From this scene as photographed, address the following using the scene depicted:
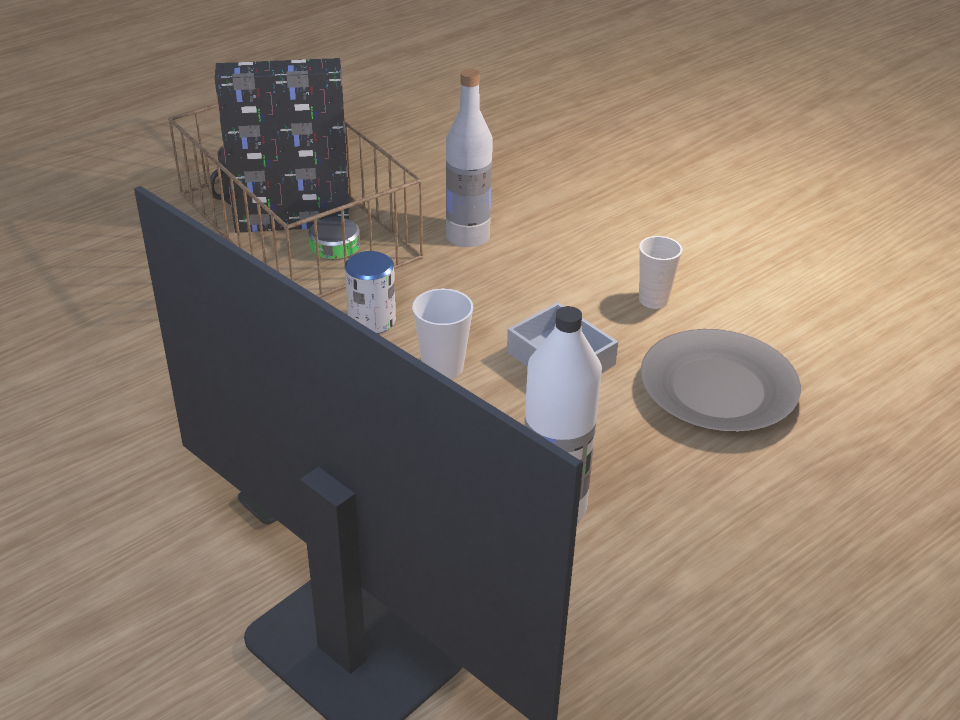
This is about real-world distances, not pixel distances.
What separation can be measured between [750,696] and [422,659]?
0.37m

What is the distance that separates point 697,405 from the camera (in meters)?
1.72

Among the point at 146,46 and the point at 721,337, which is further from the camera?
the point at 146,46

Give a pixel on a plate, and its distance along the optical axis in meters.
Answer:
(720, 380), 1.766 meters

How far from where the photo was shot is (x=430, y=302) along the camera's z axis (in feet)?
5.74

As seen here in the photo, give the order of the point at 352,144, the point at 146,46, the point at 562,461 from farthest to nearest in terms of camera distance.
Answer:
the point at 146,46 → the point at 352,144 → the point at 562,461

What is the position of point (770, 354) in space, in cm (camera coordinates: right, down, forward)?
(43.4, -0.8, 179.0)

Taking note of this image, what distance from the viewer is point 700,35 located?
271.1 cm

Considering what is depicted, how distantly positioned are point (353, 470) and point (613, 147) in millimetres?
1302

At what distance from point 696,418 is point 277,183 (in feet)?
2.65

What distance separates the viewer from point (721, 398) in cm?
173.4

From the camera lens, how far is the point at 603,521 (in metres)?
1.55

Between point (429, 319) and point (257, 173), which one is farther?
point (257, 173)

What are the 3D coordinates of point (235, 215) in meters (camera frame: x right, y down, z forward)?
(-0.398, -0.235, 1.954)

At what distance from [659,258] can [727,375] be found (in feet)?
0.79

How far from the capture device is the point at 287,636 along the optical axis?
1386 mm

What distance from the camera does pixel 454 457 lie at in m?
1.03

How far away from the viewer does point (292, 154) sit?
197.2 cm
